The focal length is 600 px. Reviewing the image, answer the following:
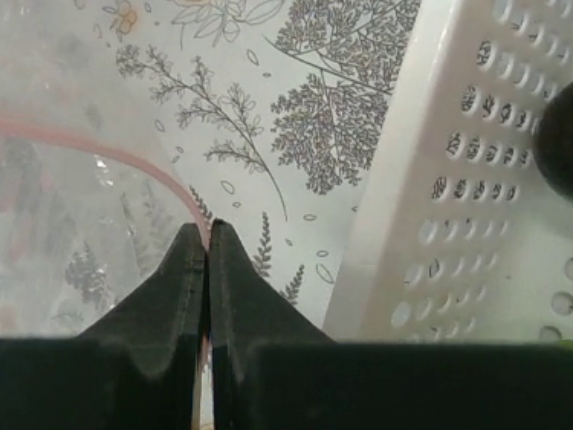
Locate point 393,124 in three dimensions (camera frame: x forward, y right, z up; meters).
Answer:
(0.141, 0.024, 0.021)

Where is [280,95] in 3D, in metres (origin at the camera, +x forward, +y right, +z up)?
(0.256, -0.003, 0.051)

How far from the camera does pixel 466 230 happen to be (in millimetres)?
181

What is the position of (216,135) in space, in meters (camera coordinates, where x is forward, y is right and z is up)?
(0.276, -0.033, 0.037)

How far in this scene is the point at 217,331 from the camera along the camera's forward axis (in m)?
0.085

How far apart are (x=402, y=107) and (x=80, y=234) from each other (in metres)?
0.241

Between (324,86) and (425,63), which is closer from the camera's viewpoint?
(425,63)

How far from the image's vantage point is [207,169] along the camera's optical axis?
0.279 metres

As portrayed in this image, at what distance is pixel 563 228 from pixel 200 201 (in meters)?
0.151

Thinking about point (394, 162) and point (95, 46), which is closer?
point (394, 162)

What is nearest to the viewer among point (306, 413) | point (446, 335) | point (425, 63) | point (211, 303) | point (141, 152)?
point (306, 413)

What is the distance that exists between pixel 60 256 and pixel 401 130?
0.260 m

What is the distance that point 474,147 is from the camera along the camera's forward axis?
6.59 inches

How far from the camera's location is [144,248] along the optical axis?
0.307 m

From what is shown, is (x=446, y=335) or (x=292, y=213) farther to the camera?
(x=292, y=213)

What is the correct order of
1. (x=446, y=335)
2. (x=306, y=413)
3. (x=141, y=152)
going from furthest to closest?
1. (x=141, y=152)
2. (x=446, y=335)
3. (x=306, y=413)

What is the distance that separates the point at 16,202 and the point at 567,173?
1.015 ft

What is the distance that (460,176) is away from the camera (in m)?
0.163

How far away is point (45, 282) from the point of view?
351 mm

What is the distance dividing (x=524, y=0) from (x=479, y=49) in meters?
0.022

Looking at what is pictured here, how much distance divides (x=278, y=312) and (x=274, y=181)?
0.171m

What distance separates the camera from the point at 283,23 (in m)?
0.253

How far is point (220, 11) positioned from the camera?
0.270m
